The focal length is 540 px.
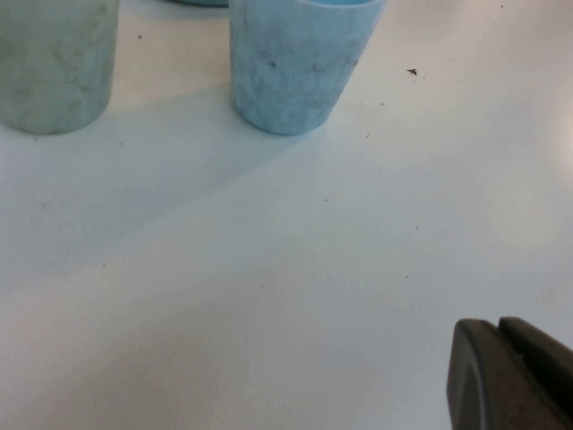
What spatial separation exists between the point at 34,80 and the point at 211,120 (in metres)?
0.090

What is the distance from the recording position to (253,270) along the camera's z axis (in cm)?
23.8

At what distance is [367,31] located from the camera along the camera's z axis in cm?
24.8

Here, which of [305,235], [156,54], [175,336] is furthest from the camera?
[156,54]

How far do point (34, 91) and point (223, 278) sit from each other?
0.391 feet

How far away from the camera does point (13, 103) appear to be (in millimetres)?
253

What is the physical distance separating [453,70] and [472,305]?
0.192m

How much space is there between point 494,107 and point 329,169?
0.139 meters

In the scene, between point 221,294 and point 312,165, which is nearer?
point 221,294

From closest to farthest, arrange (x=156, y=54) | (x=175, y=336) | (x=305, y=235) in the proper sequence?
(x=175, y=336) < (x=305, y=235) < (x=156, y=54)

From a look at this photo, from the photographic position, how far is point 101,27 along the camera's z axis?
0.232 meters

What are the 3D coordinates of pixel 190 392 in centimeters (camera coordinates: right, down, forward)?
(-3.4, 6.3, 20.0)

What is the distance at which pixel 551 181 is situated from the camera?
318 mm

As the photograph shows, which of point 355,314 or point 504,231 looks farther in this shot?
point 504,231

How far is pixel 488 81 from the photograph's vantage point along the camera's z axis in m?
0.373

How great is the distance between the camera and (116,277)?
22.4 cm

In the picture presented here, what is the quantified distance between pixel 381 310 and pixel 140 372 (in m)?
0.105

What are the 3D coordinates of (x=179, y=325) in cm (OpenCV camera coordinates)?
(-4.1, 4.1, 21.6)

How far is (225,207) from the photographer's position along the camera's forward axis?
25.8cm

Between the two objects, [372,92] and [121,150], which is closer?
[121,150]

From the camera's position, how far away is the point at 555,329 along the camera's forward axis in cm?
25.2

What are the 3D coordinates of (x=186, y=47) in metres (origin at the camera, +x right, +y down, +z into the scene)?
(-0.059, -0.108, 0.334)

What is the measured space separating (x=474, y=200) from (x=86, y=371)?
21.2 centimetres
